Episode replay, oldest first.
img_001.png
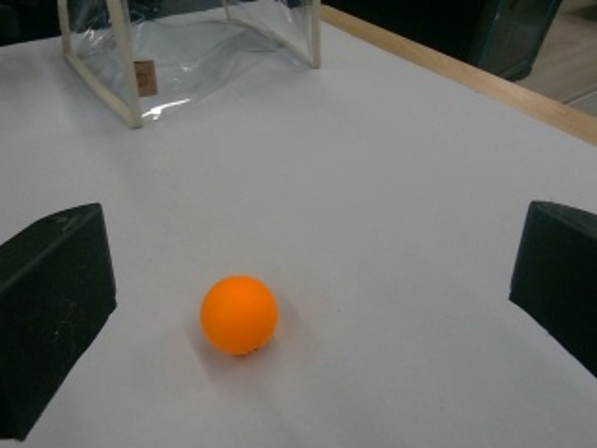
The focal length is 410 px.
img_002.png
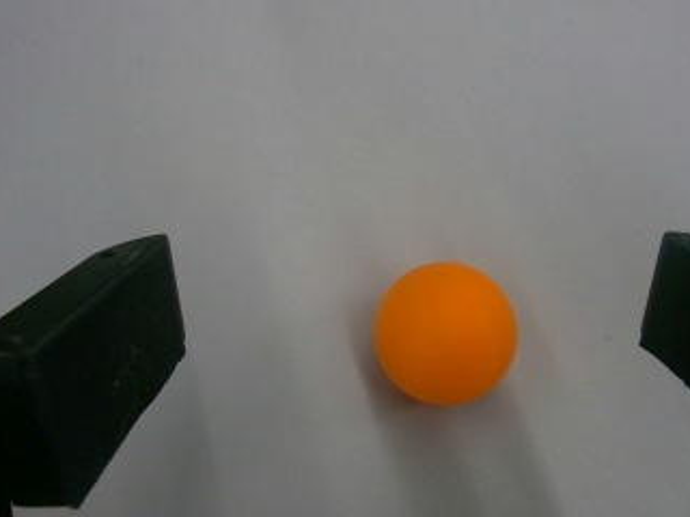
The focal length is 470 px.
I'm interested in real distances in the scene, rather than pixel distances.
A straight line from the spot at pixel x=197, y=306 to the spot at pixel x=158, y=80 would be 9.9 centimeters long.
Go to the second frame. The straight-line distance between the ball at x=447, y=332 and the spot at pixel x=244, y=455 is 7.4 centimeters.
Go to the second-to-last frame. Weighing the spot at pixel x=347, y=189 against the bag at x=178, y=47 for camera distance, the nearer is the spot at pixel x=347, y=189.
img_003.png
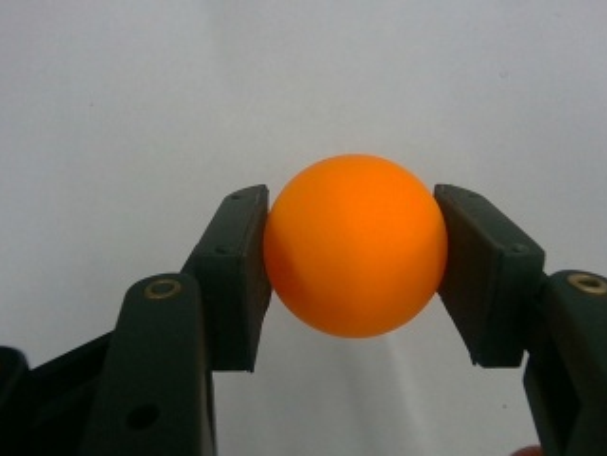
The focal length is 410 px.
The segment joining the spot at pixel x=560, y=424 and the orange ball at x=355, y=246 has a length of 4.7 centimeters.
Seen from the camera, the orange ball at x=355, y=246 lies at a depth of 8.6 centimeters.
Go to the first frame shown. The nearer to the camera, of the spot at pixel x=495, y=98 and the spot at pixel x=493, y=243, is the spot at pixel x=493, y=243.
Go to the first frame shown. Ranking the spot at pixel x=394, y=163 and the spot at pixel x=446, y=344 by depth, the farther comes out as the spot at pixel x=394, y=163.
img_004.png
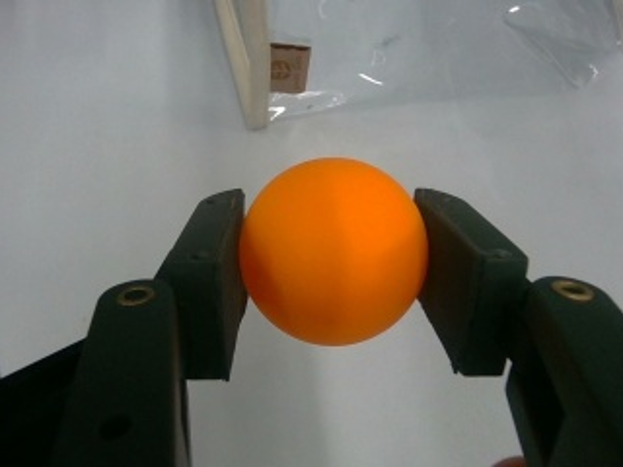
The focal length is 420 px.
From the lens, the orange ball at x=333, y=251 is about 8.6 centimeters away.
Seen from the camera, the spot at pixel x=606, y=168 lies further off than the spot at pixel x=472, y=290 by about 15.2 centimeters.
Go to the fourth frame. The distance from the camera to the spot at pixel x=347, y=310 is 8.9 centimeters.
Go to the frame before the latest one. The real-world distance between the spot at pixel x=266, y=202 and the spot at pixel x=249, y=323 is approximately 3.9 centimeters.
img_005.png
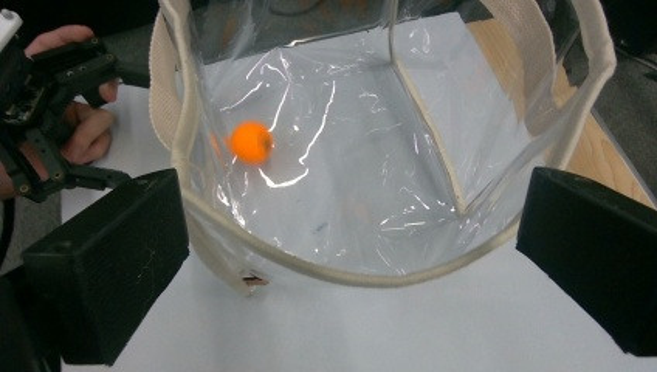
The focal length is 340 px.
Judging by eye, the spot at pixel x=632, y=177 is 37.1 centimeters from the camera.
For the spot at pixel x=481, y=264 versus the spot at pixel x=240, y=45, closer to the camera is the spot at pixel x=481, y=264.
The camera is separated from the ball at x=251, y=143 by 34.4 centimeters.
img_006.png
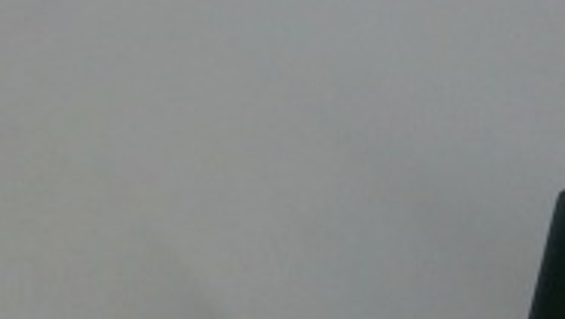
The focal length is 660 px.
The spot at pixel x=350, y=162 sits 21.7 centimeters from the camera.
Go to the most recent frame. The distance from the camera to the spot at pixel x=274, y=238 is 19.6 centimeters.
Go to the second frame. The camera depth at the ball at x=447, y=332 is 12.0 centimeters.
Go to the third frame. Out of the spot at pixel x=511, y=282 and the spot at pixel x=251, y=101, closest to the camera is the spot at pixel x=511, y=282.
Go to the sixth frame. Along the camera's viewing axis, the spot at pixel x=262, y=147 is 21.9 centimeters out.
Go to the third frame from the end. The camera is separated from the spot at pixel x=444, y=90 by 24.0 centimeters.
